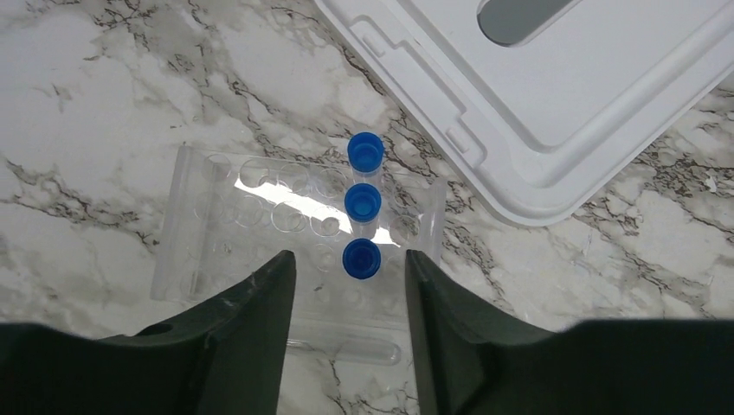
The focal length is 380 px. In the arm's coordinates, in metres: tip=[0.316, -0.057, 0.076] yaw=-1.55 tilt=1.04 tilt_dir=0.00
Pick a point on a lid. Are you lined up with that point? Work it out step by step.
Lid: at (360, 258)
Spot straight below the gripper: (352, 259)
Offset right in the picture ≈ 0.002 m
Offset up in the picture ≈ -0.001 m
Picture right, in the arm's axes = (cos(yaw), sin(yaw)) = (cos(-1.55), sin(-1.55)) = (0.021, -1.000)
Picture up, in the arm's axes = (-sin(yaw), cos(yaw)) = (1.000, 0.021)
Move = offset right * picture right + offset up * picture up = 0.002 * (0.021, -1.000) + (-0.001) * (1.000, 0.021) = (-0.001, -0.002) m
New position = tip + move = (0.316, -0.057) + (-0.001, -0.002) = (0.315, -0.059) m
Length of the move = sqrt((-0.001)^2 + (-0.002)^2) = 0.002 m
Lined up (within 0.02 m)? 0.002 < 0.02, so yes
